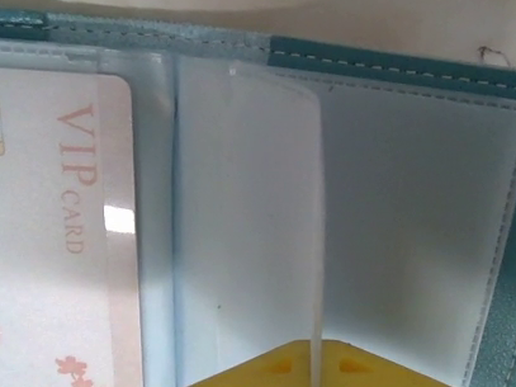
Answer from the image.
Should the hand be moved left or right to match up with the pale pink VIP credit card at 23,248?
I'd say left.

